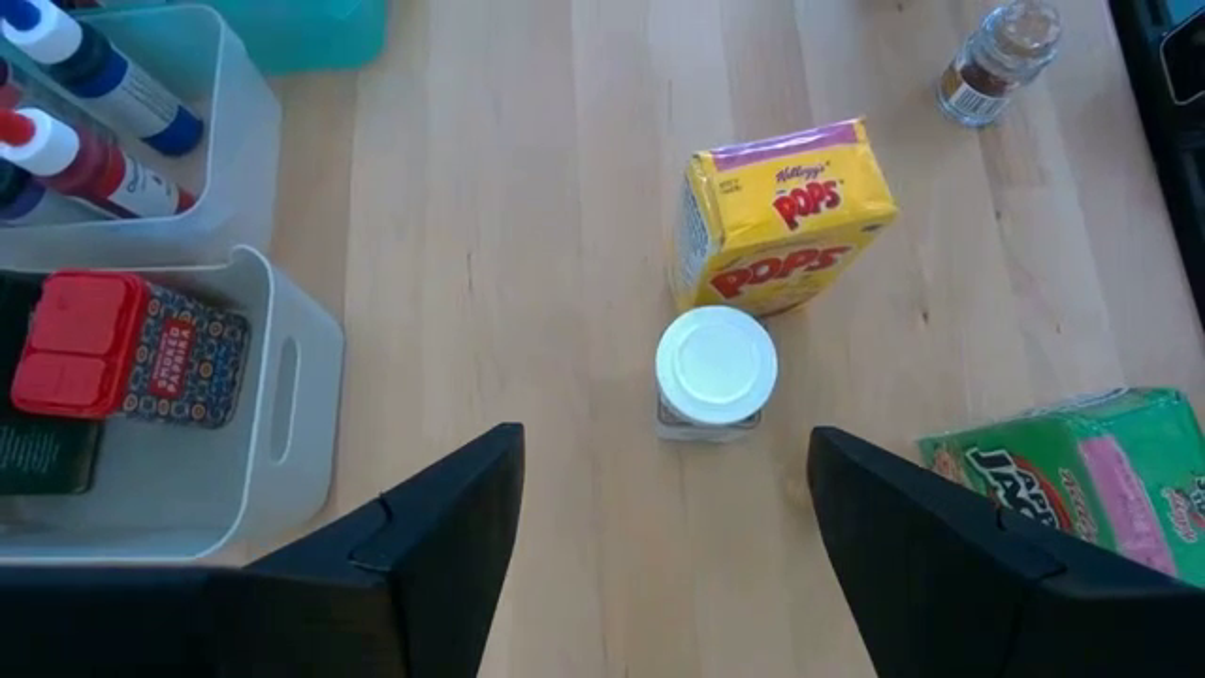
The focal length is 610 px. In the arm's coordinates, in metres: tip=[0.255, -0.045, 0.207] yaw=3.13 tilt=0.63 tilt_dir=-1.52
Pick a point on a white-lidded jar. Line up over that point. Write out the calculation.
White-lidded jar: at (718, 356)
Spot straight below the gripper: (649, 497)
Gap right in the image ≈ 0.024 m
Gap up in the image ≈ 0.046 m
Image right, in the arm's axes = (cos(yaw), sin(yaw)) = (cos(3.13), sin(3.13)) = (-1.000, 0.012)
Image up, in the arm's axes = (-sin(yaw), cos(yaw)) = (-0.012, -1.000)
Move = gap right * image right + gap up * image up = 0.024 * (-1.000, 0.012) + 0.046 * (-0.012, -1.000) = (-0.025, -0.046) m
New position = tip + move = (0.255, -0.045) + (-0.025, -0.046) = (0.230, -0.091) m
Distance to move = sqrt((-0.025)^2 + (-0.046)^2) = 0.052 m
Lined up before the move (within 0.02 m)? 0.052 >= 0.02, so no
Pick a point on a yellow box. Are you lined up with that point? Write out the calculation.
Yellow box: at (787, 206)
Spot straight below the gripper: (649, 497)
Gap right in the image ≈ 0.049 m
Gap up in the image ≈ 0.096 m
Image right, in the arm's axes = (cos(yaw), sin(yaw)) = (cos(3.13), sin(3.13)) = (-1.000, 0.012)
Image up, in the arm's axes = (-sin(yaw), cos(yaw)) = (-0.012, -1.000)
Move = gap right * image right + gap up * image up = 0.049 * (-1.000, 0.012) + 0.096 * (-0.012, -1.000) = (-0.050, -0.095) m
New position = tip + move = (0.255, -0.045) + (-0.050, -0.095) = (0.205, -0.140) m
Distance to move = sqrt((-0.050)^2 + (-0.095)^2) = 0.107 m
Lined up (within 0.02 m)? 0.107 >= 0.02, so no
